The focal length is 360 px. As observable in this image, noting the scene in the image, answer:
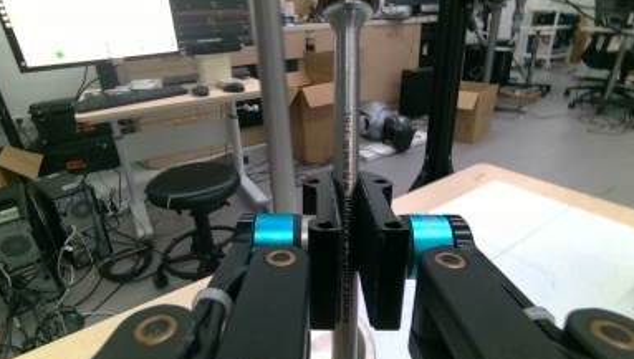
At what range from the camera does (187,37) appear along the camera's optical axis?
158.7 cm

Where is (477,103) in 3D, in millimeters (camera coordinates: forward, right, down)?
(2615, 1156, -549)

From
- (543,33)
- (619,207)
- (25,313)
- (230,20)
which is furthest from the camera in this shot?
(543,33)

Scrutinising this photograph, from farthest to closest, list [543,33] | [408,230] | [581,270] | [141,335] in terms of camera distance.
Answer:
[543,33] > [581,270] > [408,230] > [141,335]

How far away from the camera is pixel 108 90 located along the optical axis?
62.18 inches

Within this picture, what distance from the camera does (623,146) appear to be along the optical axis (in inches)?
104.88

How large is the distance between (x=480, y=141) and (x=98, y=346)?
294.5 cm

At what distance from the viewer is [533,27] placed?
4.557m

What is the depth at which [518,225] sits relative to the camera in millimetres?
541

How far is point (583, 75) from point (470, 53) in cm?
165.8

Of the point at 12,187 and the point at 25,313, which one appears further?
the point at 12,187

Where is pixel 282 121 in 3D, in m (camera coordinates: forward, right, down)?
(0.242, -0.023, -0.039)

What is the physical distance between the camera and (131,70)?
7.000 ft

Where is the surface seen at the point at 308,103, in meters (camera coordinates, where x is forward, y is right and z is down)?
(2.193, -0.051, -0.462)

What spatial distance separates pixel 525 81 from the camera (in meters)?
4.344

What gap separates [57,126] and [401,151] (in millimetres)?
2291

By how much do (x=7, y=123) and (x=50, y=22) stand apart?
1306mm

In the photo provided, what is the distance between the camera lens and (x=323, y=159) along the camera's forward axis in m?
2.499

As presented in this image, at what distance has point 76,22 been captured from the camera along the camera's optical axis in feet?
4.370

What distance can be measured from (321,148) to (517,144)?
1518mm

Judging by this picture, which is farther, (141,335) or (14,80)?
(14,80)

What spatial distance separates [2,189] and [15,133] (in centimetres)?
113.4

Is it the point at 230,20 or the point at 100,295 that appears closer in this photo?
the point at 100,295
